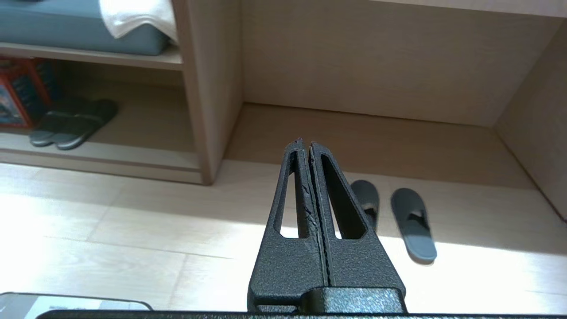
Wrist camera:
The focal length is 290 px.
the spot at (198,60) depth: 69 cm
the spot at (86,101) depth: 112 cm
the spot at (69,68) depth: 119 cm
